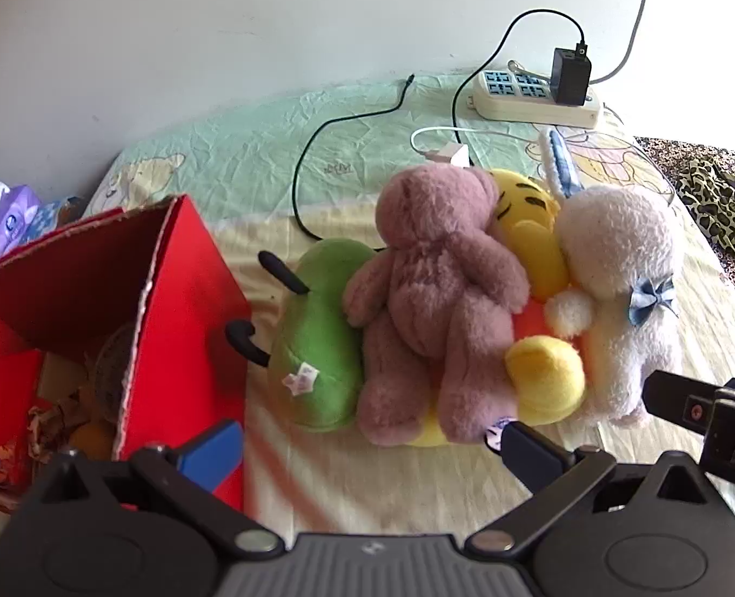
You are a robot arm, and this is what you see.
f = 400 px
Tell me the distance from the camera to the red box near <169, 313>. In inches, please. 7.4 inches
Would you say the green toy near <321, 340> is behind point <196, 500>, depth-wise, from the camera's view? Yes
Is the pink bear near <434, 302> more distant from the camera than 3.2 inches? Yes
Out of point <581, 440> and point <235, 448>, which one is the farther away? Point <581, 440>
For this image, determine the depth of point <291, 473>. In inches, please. 9.5 inches
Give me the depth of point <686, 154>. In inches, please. 22.5 inches
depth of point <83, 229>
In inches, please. 8.7 inches
